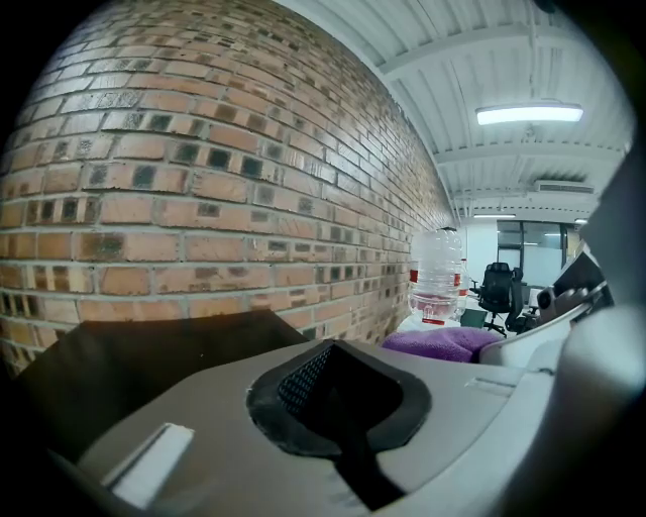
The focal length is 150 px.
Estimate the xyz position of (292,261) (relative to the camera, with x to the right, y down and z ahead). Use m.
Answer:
(-0.088, 0.003, 0.371)

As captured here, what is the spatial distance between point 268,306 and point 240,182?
28.3 cm

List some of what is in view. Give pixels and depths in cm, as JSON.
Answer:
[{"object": "brick wall", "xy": [201, 182], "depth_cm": 22.2}]

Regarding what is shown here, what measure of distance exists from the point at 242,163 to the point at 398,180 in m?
0.80

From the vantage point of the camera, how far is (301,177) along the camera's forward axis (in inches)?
14.51

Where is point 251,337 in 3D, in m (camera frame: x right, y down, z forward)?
(-0.115, 0.118, 0.203)

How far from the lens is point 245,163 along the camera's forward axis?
27.3 cm

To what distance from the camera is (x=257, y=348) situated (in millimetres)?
179

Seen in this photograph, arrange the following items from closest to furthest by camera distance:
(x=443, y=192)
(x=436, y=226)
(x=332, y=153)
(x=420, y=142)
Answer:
(x=332, y=153)
(x=420, y=142)
(x=436, y=226)
(x=443, y=192)

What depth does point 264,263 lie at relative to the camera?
1.067 ft

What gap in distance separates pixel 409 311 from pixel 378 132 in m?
1.15

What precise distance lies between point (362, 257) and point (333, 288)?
0.577 feet

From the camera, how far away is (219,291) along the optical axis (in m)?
0.26

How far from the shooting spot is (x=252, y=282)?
309mm

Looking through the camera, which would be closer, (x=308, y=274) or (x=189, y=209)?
(x=189, y=209)

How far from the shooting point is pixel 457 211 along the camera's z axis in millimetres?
3338

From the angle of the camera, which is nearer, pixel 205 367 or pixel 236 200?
pixel 205 367

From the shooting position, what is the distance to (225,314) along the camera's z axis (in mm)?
268
